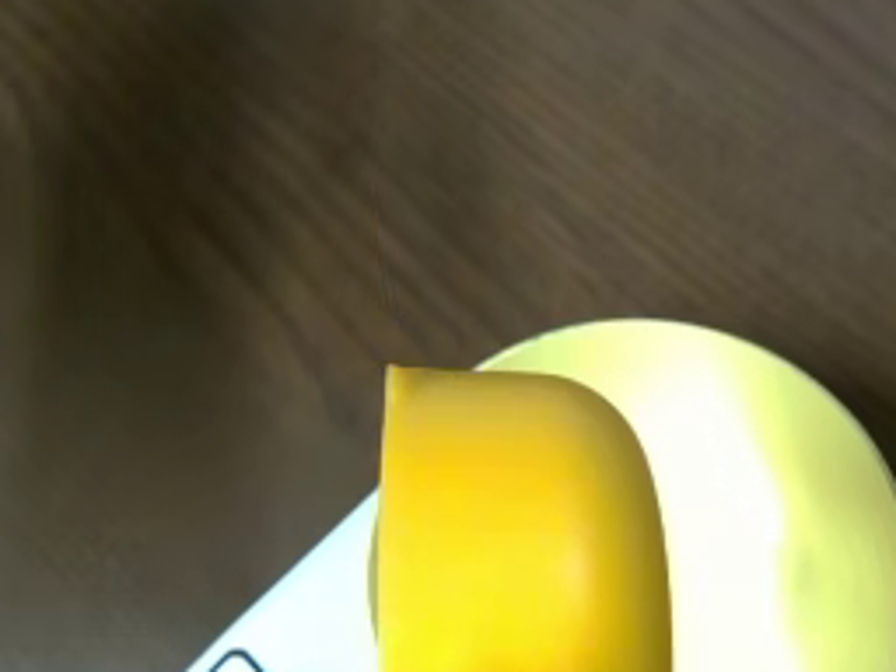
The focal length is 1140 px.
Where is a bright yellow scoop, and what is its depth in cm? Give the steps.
Location: (523, 547)
Edges: (379, 635), (670, 635)
Span in pixels = 670 - 379 = 291 px
Real span ≈ 3.1 cm
Distance from the camera = focal length × real span / span in pixels = 1140 × 3.1 / 291 = 12.1 cm
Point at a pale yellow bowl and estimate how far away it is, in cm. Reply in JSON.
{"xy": [778, 495], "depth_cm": 27.3}
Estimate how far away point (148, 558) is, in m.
0.366
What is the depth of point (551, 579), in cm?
11.3
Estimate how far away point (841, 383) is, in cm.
33.9
